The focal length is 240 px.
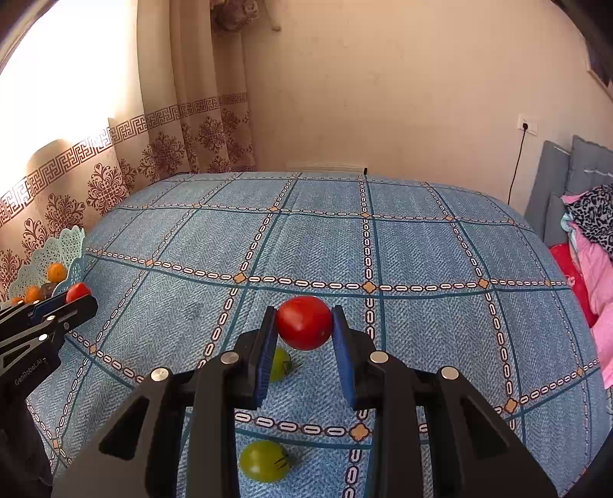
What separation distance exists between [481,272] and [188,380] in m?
0.275

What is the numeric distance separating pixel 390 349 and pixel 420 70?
46.87 inches

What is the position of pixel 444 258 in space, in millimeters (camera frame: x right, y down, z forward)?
(158, 7, 232)

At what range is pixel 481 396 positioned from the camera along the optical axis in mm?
49

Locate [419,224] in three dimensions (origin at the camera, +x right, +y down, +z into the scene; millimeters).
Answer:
(155, -38, 290)

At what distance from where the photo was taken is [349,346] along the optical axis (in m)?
0.086

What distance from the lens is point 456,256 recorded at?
23.2cm

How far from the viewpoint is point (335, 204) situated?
34.0 centimetres

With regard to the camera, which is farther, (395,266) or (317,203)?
(317,203)

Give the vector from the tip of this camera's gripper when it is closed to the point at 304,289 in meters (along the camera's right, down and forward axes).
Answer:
(-0.001, -0.002, 0.090)

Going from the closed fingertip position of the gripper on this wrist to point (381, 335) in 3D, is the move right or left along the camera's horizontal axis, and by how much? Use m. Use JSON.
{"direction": "right", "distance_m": 0.062}

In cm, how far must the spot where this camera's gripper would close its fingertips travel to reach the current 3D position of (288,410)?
7.2

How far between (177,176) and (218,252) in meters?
0.368

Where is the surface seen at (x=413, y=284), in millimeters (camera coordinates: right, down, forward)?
(106, 31, 212)

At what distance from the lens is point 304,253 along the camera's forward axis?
10.01 inches

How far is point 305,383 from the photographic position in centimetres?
15.1

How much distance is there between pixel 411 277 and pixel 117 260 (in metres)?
0.366

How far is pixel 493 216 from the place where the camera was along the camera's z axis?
0.292m

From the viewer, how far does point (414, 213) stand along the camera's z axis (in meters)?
0.311

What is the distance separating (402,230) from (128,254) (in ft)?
1.209

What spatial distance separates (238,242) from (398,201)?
0.246 metres

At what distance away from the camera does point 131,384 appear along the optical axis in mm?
136

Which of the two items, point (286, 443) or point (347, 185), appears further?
point (347, 185)

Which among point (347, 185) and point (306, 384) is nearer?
point (306, 384)

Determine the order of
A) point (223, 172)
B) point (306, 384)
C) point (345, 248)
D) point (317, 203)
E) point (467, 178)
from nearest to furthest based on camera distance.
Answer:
point (306, 384) → point (345, 248) → point (317, 203) → point (223, 172) → point (467, 178)

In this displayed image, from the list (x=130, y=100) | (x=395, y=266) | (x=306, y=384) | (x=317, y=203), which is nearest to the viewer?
(x=306, y=384)

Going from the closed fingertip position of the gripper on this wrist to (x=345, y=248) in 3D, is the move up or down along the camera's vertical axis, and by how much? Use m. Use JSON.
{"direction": "up", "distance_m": 0.041}
